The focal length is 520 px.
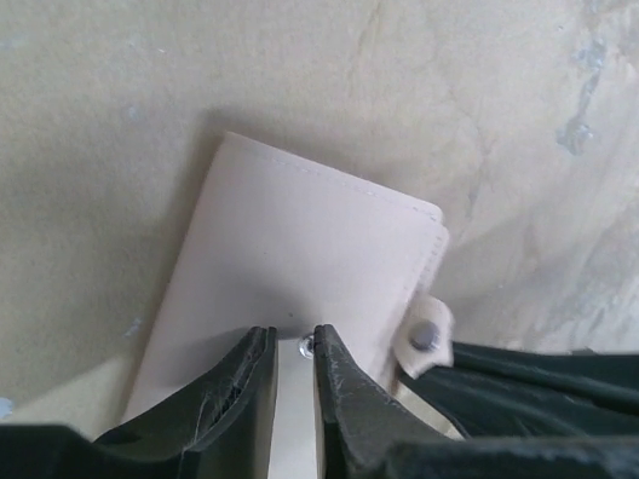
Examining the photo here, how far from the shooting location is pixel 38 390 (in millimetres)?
134

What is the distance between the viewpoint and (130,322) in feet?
0.47

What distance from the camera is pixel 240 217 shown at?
144mm

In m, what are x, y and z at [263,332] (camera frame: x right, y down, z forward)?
(-0.015, 0.024, 0.134)

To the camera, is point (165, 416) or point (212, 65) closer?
point (165, 416)

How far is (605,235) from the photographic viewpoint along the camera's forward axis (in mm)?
332

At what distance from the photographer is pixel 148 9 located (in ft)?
0.41

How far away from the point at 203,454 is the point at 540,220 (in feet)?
0.82

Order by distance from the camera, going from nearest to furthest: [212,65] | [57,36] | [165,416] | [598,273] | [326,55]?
1. [165,416]
2. [57,36]
3. [212,65]
4. [326,55]
5. [598,273]

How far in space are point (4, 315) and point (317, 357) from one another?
76mm

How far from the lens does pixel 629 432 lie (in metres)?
0.15

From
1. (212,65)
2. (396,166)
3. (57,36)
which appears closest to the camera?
(57,36)

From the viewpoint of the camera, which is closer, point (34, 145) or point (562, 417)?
point (34, 145)

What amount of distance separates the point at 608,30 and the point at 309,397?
0.23 m

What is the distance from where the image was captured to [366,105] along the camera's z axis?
6.85 inches

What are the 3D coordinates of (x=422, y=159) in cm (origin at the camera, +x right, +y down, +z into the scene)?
(3.9, -3.1, 19.9)

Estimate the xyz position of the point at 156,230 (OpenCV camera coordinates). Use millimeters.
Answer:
(-44, -2, 142)

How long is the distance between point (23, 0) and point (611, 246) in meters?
0.35

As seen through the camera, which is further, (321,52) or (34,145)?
(321,52)

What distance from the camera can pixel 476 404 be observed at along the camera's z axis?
0.16 metres

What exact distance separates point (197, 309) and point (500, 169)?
154 mm

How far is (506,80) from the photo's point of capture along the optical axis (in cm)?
21.7

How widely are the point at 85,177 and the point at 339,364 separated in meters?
0.08
